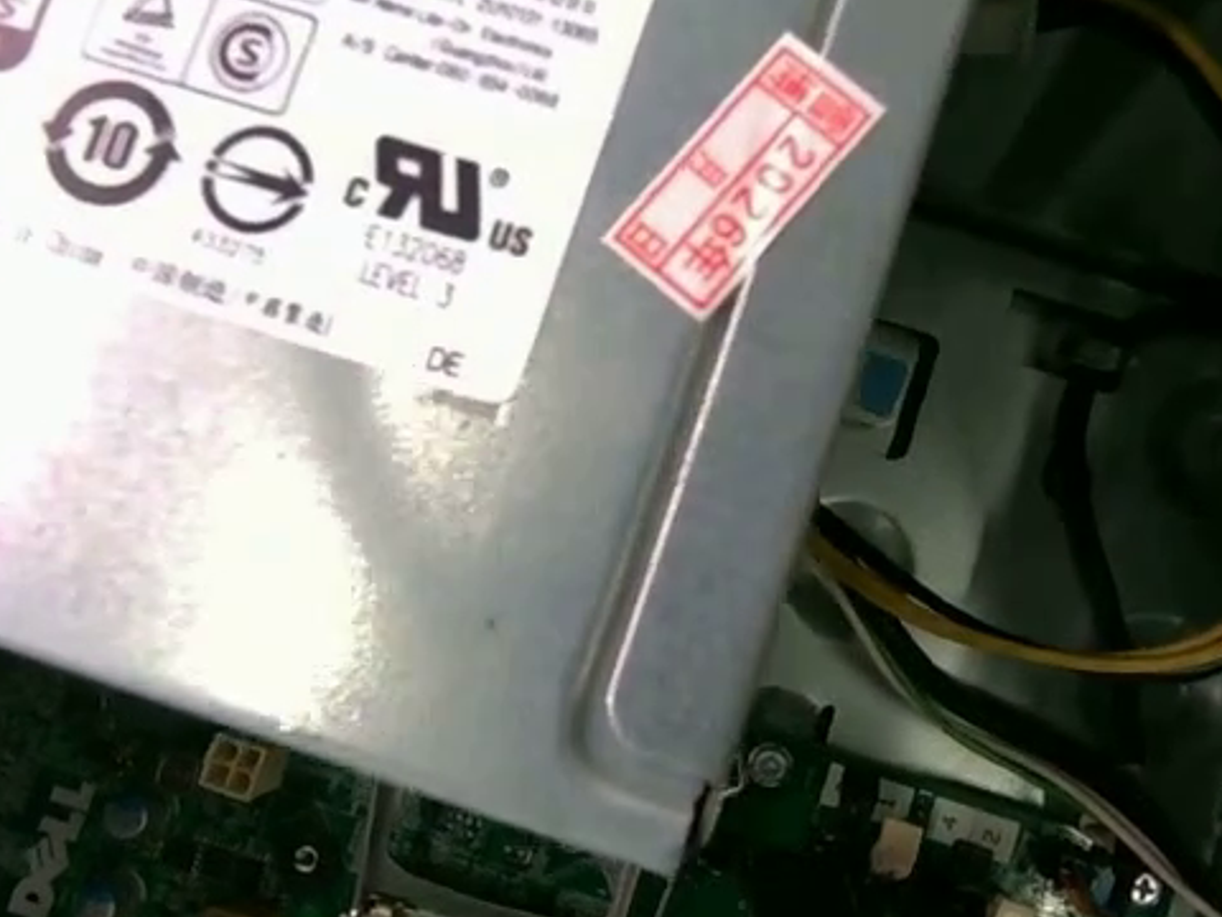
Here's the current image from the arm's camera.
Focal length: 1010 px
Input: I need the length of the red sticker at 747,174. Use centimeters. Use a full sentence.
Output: Based on the photo, the length of the red sticker at 747,174 is estimated at 1.5 cm.
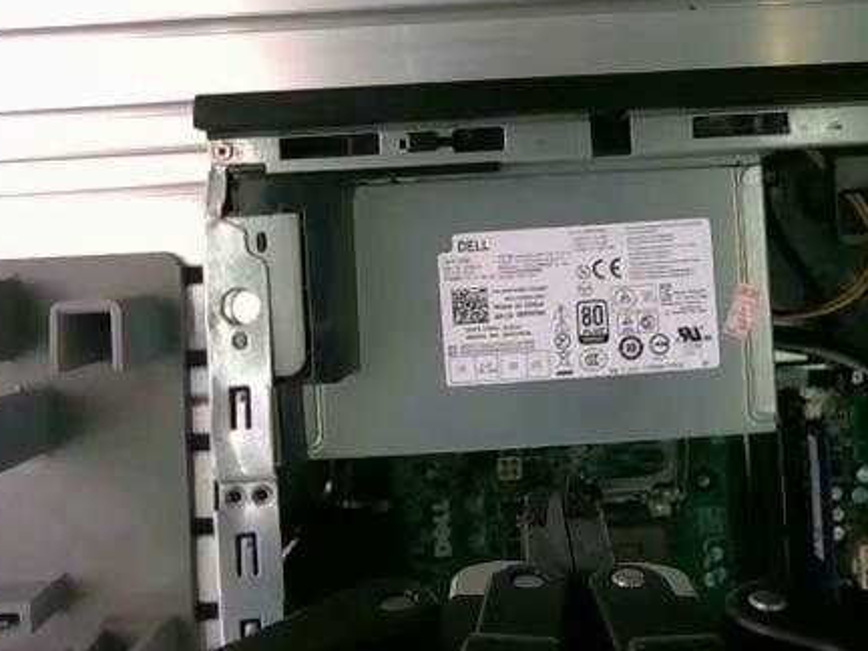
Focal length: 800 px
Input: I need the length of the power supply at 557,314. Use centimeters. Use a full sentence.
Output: Based on the photo, the length of the power supply at 557,314 is estimated at 10.8 cm.
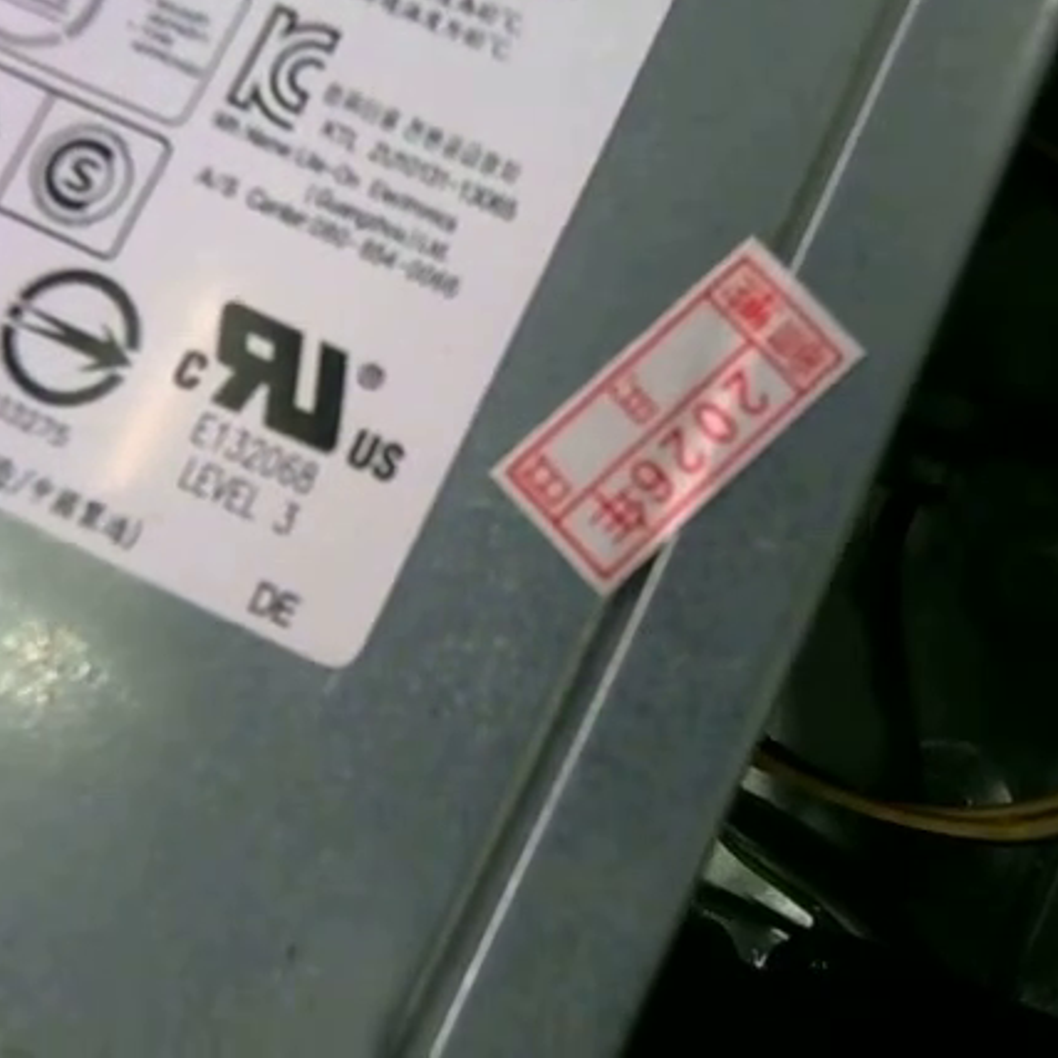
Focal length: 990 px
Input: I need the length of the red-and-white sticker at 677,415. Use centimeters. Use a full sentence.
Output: Based on the photo, the length of the red-and-white sticker at 677,415 is estimated at 1.5 cm.
